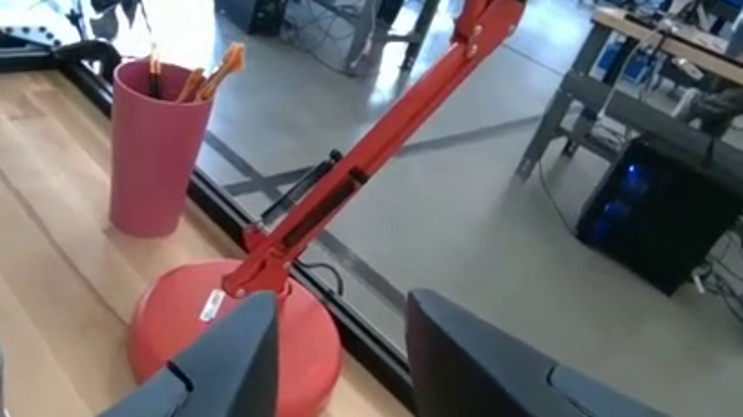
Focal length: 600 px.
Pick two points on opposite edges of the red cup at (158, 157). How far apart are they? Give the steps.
True size ~ 13.8 cm
Endpoints: (154, 235), (164, 64)
Size in the image = sqrt((164 - 154)**2 + (235 - 64)**2) = 171 px
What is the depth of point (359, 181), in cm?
38.1
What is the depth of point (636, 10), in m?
2.558
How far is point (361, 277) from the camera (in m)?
1.942
